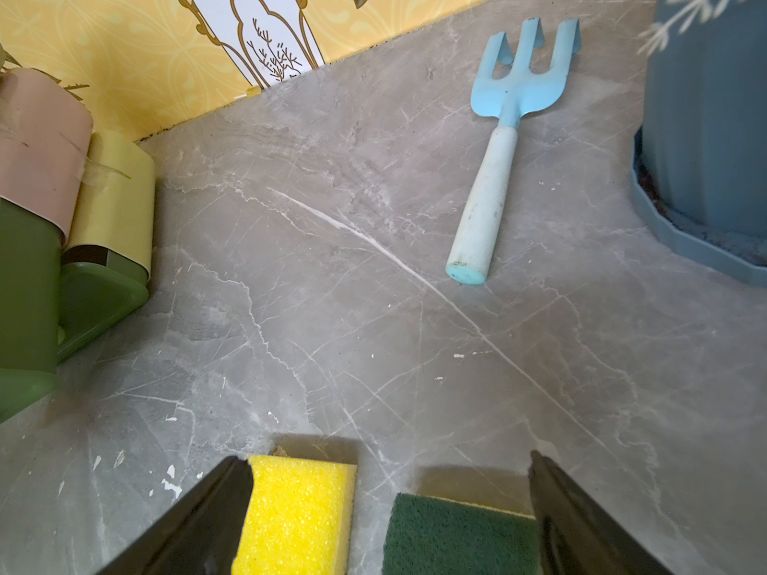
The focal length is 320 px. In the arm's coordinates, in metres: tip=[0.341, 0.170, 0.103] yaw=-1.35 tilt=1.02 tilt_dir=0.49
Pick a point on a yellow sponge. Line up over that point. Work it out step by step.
Yellow sponge: at (297, 520)
Where the gripper would land: (453, 477)
Error right in the image ≈ -0.085 m
Error up in the image ≈ -0.021 m
Image right, in the arm's axes = (cos(yaw), sin(yaw)) = (cos(-1.35), sin(-1.35)) = (0.219, -0.976)
Image up, in the arm's axes = (-sin(yaw), cos(yaw)) = (0.976, 0.219)
Move = error right * image right + error up * image up = -0.085 * (0.219, -0.976) + (-0.021) * (0.976, 0.219) = (-0.039, 0.078) m
New position = tip + move = (0.341, 0.170) + (-0.039, 0.078) = (0.302, 0.248) m
Distance to move = sqrt((-0.039)^2 + 0.078^2) = 0.087 m
Lined up to begin with (within 0.02 m)? 0.087 >= 0.02, so no
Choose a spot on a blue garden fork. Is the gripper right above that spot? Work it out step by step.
Blue garden fork: at (524, 92)
Where the gripper would land: (453, 477)
Error right in the image ≈ 0.078 m
Error up in the image ≈ 0.221 m
Image right, in the arm's axes = (cos(yaw), sin(yaw)) = (cos(-1.35), sin(-1.35)) = (0.219, -0.976)
Image up, in the arm's axes = (-sin(yaw), cos(yaw)) = (0.976, 0.219)
Move = error right * image right + error up * image up = 0.078 * (0.219, -0.976) + 0.221 * (0.976, 0.219) = (0.233, -0.028) m
New position = tip + move = (0.341, 0.170) + (0.233, -0.028) = (0.574, 0.142) m
Distance to move = sqrt(0.233^2 + (-0.028)^2) = 0.235 m
Lined up (within 0.02 m)? 0.235 >= 0.02, so no
